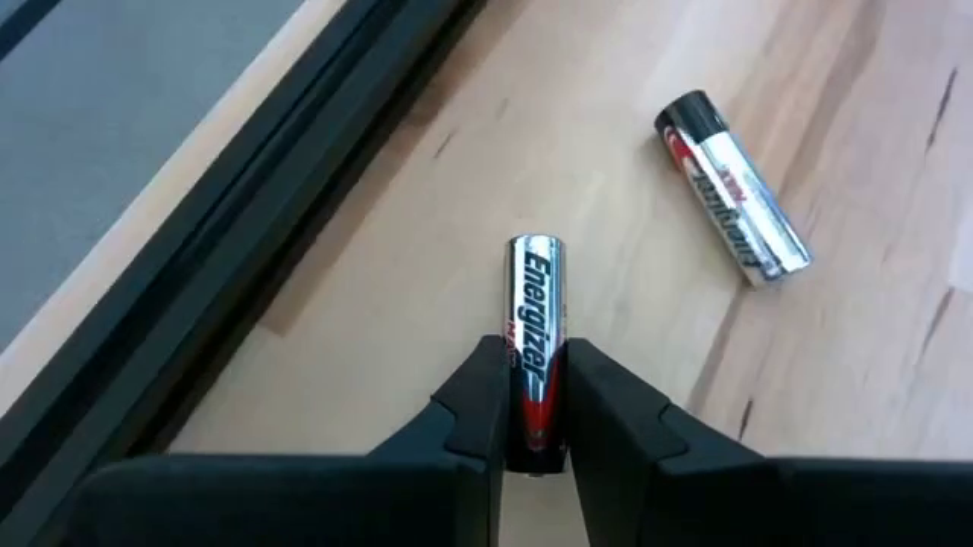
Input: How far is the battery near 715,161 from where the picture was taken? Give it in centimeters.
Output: 10.7
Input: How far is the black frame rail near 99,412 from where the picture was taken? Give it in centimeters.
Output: 9.2
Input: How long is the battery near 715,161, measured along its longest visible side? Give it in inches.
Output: 1.8
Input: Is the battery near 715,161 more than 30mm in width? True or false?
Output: False
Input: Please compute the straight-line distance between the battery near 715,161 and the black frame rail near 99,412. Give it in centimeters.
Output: 13.4
